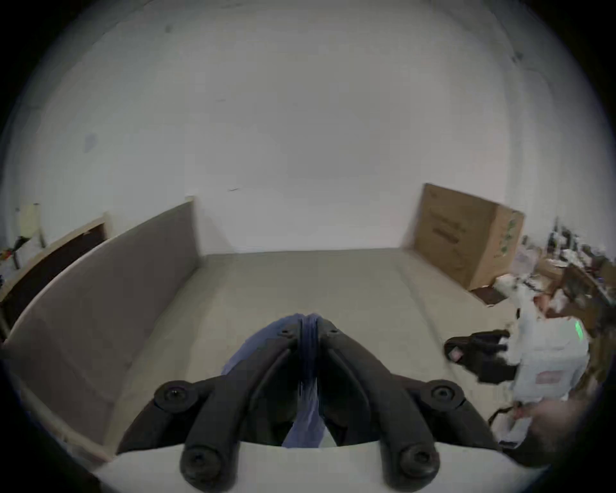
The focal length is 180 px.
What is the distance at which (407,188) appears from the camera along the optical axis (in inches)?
42.51

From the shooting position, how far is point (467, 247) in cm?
75.2

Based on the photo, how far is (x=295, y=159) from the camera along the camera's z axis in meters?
0.931

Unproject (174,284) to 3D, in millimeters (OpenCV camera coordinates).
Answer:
(-611, 169, 678)

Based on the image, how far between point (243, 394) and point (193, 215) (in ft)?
3.647

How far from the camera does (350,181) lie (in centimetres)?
102.1

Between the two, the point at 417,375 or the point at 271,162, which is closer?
the point at 417,375

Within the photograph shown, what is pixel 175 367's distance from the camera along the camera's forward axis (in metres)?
0.366

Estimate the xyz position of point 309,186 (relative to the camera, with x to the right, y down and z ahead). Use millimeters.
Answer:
(5, -345, 1004)

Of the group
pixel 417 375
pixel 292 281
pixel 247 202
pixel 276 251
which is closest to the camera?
pixel 417 375

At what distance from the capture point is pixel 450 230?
885mm

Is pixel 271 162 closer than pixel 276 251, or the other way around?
pixel 271 162

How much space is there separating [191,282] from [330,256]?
0.780 metres

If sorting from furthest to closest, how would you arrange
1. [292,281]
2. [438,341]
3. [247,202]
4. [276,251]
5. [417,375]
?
[276,251] > [247,202] > [292,281] > [438,341] > [417,375]

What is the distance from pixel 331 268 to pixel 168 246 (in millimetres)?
806

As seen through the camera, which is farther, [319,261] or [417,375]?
[319,261]

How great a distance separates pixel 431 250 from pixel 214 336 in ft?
4.272

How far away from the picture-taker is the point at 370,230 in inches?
45.86

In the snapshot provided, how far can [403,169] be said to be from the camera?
1.021 metres

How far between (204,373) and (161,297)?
1.292 ft

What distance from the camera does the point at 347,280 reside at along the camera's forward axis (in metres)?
0.858

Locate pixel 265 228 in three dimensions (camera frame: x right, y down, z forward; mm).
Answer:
(-253, -114, 1065)

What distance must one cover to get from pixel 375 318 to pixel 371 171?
0.838 meters
